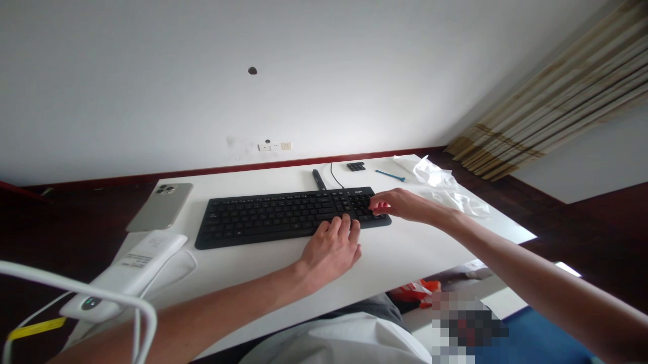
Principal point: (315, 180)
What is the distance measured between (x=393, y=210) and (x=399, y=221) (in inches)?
3.65

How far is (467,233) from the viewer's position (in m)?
0.251

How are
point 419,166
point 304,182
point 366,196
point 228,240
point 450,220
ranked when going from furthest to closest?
point 419,166 > point 304,182 > point 366,196 > point 228,240 > point 450,220

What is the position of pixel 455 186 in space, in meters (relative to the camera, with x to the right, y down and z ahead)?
(0.461, 0.025, 0.516)

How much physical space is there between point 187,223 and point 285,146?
43.62 inches

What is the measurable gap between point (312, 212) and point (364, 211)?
5.10 inches

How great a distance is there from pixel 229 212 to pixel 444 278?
4.210 feet

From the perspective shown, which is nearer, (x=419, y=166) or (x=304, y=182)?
(x=304, y=182)

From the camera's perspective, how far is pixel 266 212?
0.364 metres

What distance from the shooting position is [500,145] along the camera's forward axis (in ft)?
4.947

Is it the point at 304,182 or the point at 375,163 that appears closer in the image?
the point at 304,182

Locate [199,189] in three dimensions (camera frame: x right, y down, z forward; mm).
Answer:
(-310, 29, 420)

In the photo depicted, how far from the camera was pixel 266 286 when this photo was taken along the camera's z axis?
0.732 feet

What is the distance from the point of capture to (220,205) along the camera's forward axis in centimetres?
36.7

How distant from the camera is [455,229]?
0.852 ft

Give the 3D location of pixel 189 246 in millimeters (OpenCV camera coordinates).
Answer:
(-246, 169, 305)

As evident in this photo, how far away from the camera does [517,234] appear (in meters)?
0.399

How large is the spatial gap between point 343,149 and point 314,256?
1408mm

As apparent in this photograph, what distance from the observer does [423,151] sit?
6.948 feet

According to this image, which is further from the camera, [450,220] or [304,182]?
[304,182]

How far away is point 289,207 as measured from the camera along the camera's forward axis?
377 mm

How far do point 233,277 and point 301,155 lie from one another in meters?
1.285

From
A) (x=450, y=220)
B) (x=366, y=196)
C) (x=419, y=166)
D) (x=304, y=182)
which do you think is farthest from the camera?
(x=419, y=166)
